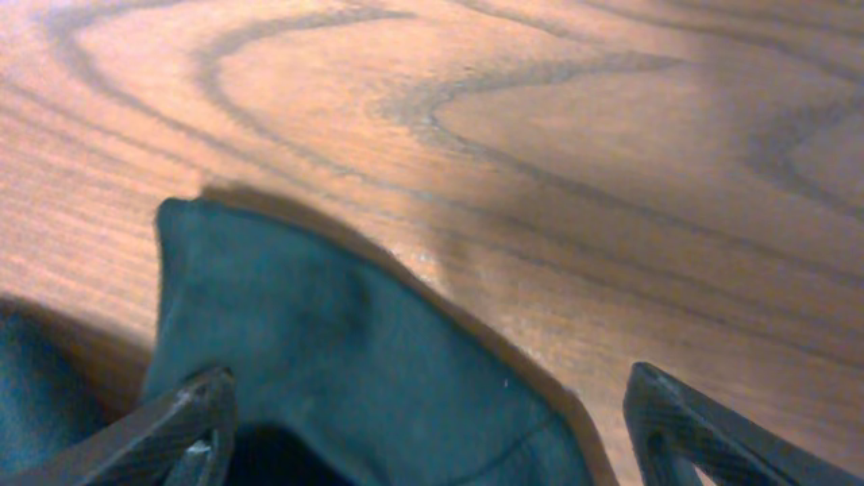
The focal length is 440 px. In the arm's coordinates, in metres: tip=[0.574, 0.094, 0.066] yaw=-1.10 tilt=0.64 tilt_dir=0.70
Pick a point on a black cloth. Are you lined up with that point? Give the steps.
Black cloth: at (382, 404)
Spot straight below the gripper: (460, 371)
Error right in the image ~ -0.030 m
Error up in the image ~ -0.013 m
Image right, in the arm's axes = (cos(yaw), sin(yaw)) = (cos(-1.10), sin(-1.10)) = (0.454, -0.891)
Image up, in the arm's axes = (-sin(yaw), cos(yaw)) = (0.891, 0.454)
Move = error right * image right + error up * image up = -0.030 * (0.454, -0.891) + (-0.013) * (0.891, 0.454) = (-0.025, 0.021) m
New position = tip + move = (0.574, 0.094) + (-0.025, 0.021) = (0.549, 0.115) m
Length of the move = sqrt((-0.025)**2 + 0.021**2) = 0.033 m
Lined up (within 0.02 m)? 0.033 >= 0.02, so no
